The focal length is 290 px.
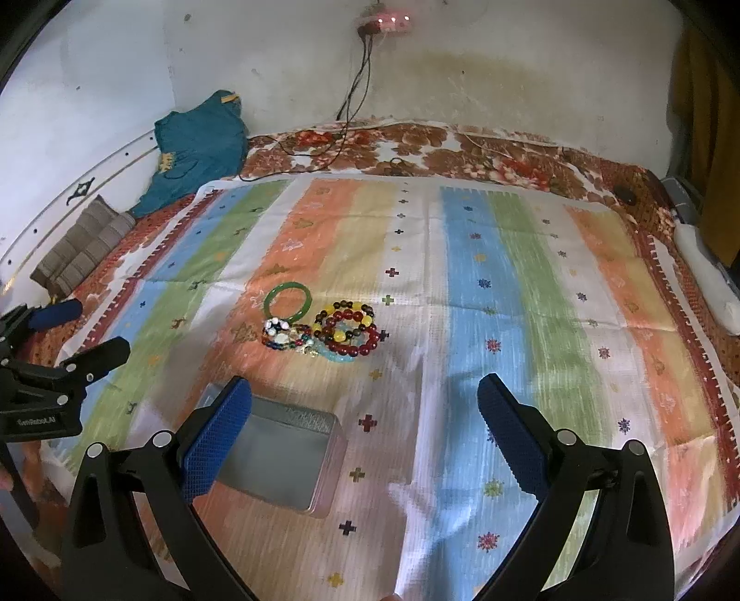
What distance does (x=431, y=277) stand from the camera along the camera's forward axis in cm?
42.1

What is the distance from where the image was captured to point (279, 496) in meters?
0.222

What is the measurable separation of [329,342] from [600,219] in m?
0.725

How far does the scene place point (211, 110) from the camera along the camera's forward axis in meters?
0.819

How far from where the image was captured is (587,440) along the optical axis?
0.230m

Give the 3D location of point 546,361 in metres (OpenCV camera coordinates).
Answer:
(0.229, 0.076, 0.311)

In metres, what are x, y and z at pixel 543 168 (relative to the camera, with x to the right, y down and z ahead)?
(0.517, -0.397, 0.660)

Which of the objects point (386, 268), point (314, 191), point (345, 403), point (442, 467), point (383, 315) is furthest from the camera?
point (314, 191)

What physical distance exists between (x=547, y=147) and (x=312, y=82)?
84.5 centimetres

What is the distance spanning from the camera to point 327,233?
1.698 ft

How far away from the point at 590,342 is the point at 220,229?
73.7cm

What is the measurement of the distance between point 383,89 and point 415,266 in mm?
737

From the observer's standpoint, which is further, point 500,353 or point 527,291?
point 527,291

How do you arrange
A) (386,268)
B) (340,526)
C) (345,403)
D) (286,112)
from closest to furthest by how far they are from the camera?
(340,526) → (345,403) → (386,268) → (286,112)

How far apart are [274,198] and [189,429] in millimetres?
653

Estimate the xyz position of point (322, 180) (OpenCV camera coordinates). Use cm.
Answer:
(-12.0, -31.2, 67.8)

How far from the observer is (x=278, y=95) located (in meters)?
0.825

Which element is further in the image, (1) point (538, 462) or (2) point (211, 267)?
(2) point (211, 267)

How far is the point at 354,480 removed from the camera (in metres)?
0.237

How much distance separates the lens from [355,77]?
0.741 meters

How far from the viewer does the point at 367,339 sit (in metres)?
0.354

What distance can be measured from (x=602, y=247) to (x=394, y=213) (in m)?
0.484

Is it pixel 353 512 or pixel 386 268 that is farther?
pixel 386 268
